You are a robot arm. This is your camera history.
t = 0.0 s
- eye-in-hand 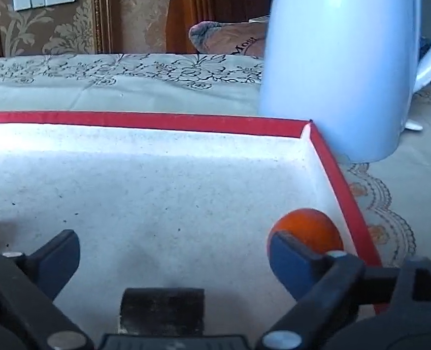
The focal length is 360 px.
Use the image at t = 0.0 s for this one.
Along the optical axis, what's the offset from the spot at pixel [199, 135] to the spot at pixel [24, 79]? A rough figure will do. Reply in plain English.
The spot at pixel [24, 79] sits 16 cm further back.

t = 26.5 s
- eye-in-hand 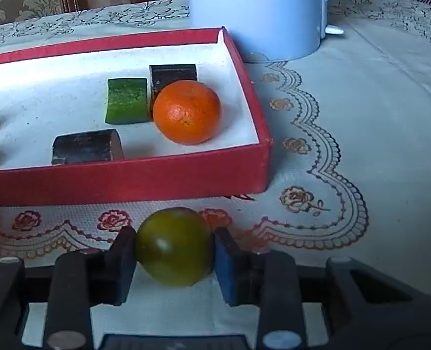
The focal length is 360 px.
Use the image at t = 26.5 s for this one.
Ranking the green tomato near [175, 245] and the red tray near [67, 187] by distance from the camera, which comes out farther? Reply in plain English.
The red tray is farther.

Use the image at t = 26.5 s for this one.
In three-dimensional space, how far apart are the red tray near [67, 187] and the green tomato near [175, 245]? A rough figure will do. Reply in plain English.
Approximately 9 cm.

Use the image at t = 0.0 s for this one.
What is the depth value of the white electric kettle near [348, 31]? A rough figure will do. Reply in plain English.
Its depth is about 26 cm.

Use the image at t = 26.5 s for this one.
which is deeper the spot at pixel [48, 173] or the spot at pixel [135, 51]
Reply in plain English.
Probably the spot at pixel [135, 51].

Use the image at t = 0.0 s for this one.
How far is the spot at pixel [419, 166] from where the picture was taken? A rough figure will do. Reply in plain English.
30 cm, roughly.

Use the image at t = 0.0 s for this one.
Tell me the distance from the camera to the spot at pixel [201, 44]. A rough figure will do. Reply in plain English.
Somewhere near 104 cm.

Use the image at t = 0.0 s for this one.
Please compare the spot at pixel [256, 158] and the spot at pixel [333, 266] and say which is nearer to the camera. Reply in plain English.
The spot at pixel [333, 266] is the nearer one.

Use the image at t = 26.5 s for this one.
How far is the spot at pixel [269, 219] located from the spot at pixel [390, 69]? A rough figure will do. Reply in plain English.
Estimated: 24 cm.

